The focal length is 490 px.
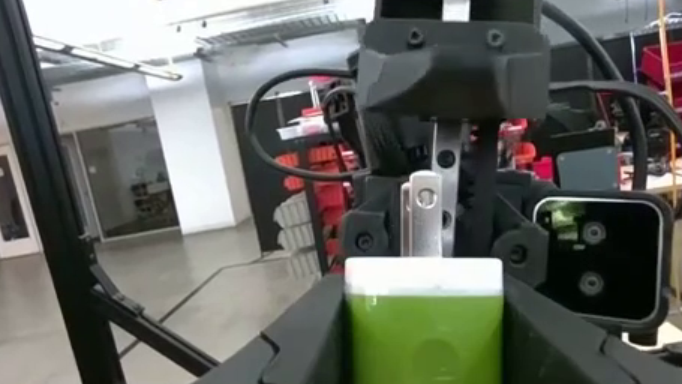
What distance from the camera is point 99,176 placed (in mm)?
5813

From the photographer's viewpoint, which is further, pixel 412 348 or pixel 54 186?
pixel 54 186

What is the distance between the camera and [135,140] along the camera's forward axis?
5787 mm

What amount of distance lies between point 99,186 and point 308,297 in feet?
20.970

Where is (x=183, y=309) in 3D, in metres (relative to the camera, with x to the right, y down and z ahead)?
(-1.237, 0.933, 3.836)

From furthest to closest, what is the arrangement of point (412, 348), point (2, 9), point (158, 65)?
1. point (158, 65)
2. point (2, 9)
3. point (412, 348)

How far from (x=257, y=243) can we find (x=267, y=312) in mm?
1954

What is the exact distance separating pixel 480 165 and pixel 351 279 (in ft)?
0.327

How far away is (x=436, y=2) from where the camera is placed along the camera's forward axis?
178 millimetres

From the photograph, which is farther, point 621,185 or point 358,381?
point 621,185

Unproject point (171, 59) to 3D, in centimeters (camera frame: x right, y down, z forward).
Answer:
(-191.8, -150.5, 564.1)

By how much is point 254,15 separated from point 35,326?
3.443 metres

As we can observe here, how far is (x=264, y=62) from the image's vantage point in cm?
564.0

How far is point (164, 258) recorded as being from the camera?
5.352 m

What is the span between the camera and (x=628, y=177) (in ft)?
7.029

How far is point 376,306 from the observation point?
3.42 inches

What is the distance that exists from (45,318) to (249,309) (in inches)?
75.21

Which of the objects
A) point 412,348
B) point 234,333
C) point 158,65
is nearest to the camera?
point 412,348

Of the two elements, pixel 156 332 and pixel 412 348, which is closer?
pixel 412 348

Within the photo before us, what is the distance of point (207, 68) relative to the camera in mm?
5670

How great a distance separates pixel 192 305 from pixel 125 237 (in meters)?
2.453

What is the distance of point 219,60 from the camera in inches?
222.54

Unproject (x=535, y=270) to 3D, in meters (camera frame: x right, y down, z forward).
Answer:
(0.071, 0.029, 0.171)
